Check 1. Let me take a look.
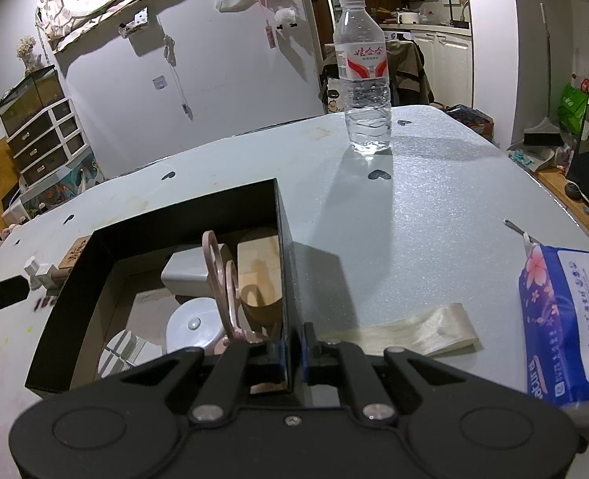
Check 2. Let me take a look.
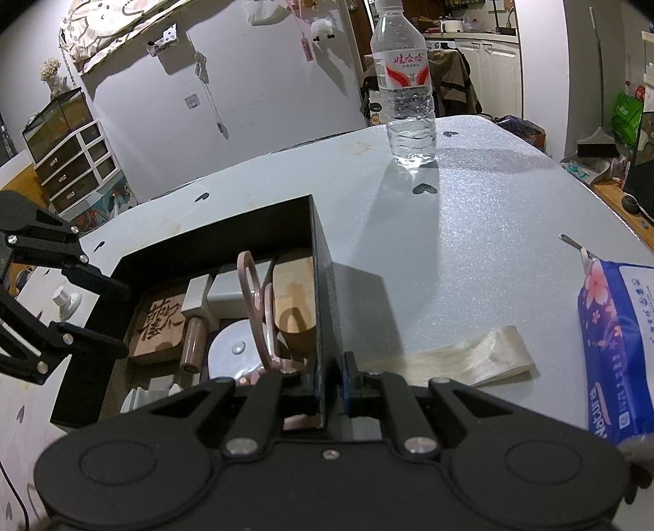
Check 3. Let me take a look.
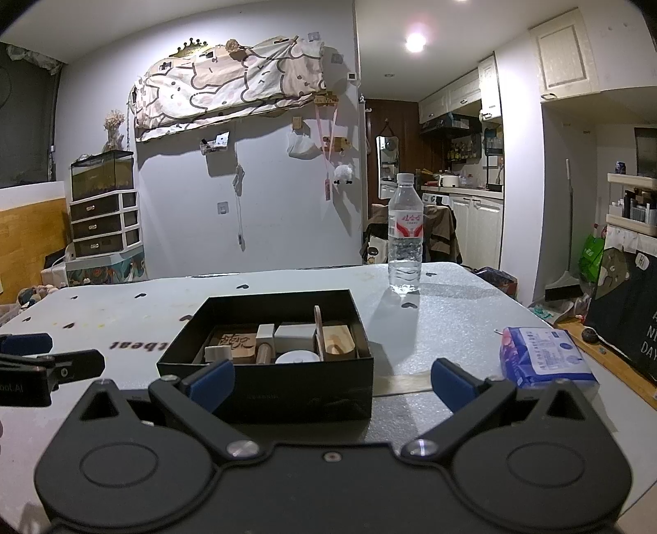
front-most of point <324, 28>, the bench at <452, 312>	The bench at <452, 312>.
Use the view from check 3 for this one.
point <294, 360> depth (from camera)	0.338 m.
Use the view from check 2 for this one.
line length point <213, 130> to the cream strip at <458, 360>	1.276 m.
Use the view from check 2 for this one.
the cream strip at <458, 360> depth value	0.172 m.
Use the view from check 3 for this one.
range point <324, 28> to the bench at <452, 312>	1.456 m.
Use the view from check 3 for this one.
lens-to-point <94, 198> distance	1.045 m.
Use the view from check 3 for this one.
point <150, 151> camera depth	1.211 m.
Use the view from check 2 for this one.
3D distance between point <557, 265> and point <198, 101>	1.295 m.
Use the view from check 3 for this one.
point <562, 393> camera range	0.066 m.
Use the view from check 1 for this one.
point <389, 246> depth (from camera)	0.247 m.
